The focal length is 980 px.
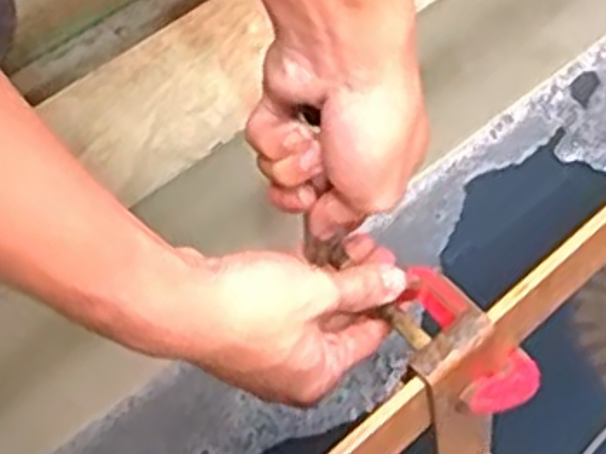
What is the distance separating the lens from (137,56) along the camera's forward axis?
2.178ft

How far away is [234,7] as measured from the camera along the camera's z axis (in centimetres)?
67.7

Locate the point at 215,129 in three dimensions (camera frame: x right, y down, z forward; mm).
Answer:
(-56, -63, 636)

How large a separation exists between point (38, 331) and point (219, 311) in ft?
0.95

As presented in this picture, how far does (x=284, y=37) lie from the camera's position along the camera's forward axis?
38.8 centimetres

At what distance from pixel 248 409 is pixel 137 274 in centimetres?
40.8

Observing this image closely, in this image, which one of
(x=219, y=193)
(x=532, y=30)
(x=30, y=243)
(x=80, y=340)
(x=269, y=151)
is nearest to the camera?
(x=30, y=243)

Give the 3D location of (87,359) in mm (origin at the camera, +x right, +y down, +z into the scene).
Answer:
(-150, 92, 732)

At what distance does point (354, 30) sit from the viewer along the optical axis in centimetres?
37.2

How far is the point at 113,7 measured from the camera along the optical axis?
694 millimetres

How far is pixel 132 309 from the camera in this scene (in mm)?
393

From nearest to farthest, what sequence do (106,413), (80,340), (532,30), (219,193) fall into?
(219,193) → (80,340) → (106,413) → (532,30)

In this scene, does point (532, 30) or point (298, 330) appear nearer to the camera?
point (298, 330)

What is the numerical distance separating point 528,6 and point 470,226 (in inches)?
10.51

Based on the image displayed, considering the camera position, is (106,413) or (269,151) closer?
(269,151)

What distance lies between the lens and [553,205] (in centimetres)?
83.1

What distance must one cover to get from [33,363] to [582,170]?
1.547ft

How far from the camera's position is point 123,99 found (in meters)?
0.65

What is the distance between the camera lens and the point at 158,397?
0.80 metres

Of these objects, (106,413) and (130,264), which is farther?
(106,413)

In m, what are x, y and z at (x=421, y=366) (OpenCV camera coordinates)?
(0.052, 0.060, 0.429)

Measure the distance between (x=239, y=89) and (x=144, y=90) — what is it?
62 mm

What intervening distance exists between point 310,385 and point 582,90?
0.53m
